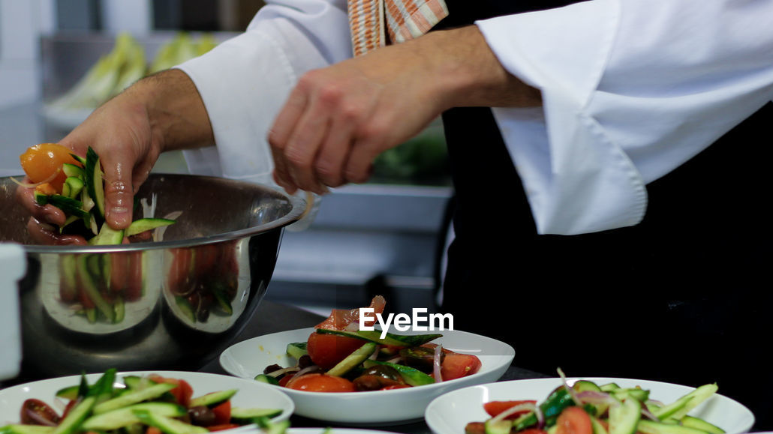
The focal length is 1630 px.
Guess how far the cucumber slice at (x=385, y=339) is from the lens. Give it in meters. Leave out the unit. 1.27
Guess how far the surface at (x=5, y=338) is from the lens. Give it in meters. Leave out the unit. 0.93
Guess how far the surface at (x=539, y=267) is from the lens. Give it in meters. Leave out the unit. 1.52
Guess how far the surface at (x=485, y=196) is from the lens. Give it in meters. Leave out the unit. 1.53
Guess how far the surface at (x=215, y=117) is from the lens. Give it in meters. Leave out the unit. 1.57
